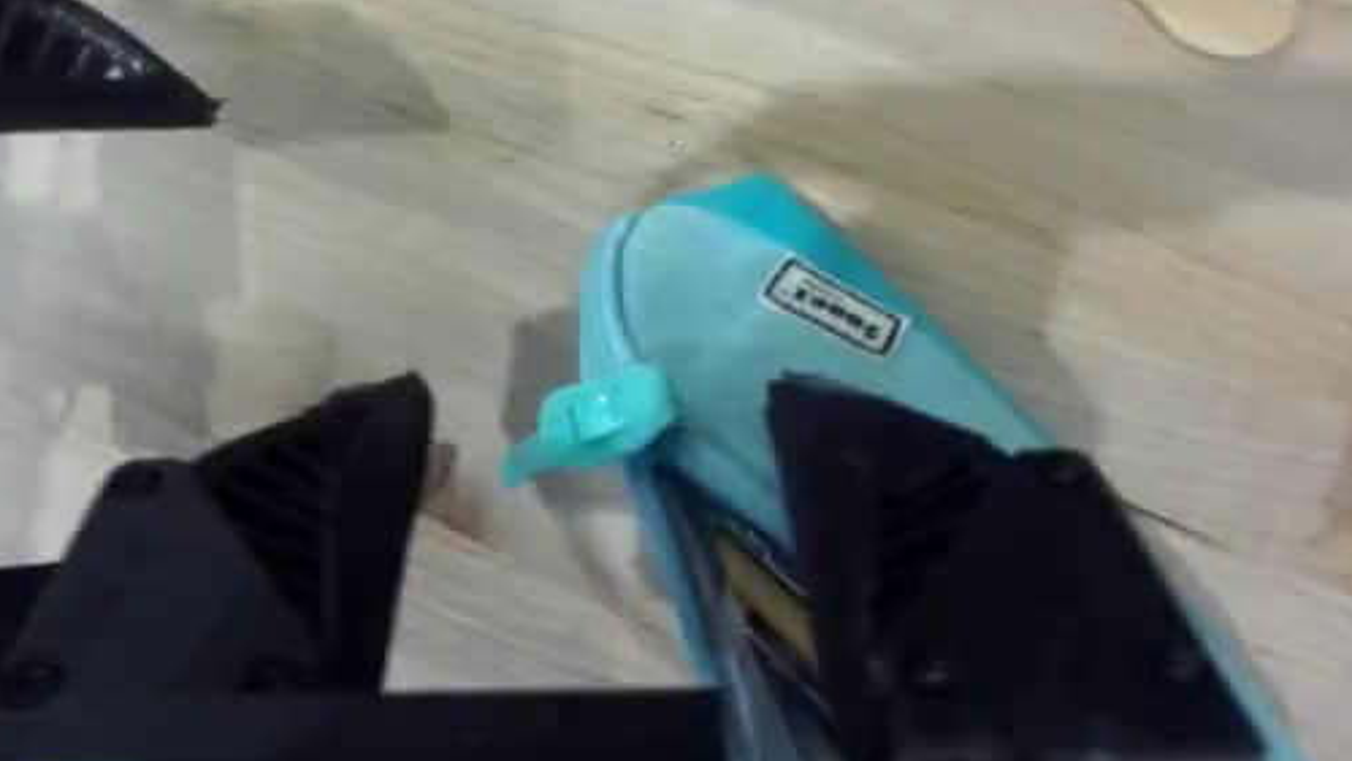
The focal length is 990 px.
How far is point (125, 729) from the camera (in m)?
0.103
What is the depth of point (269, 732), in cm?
10.0
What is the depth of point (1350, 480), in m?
0.256
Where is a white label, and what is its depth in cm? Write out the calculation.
Position in the image: (806, 293)
Edges: (773, 276), (899, 339)
Apparent size = √((899 − 773)² + (339 − 276)²) = 141 px
Physical size ≈ 3.4 cm
Depth = focal length × physical size ÷ apparent size = 990 × 3.4 ÷ 141 = 23.9 cm
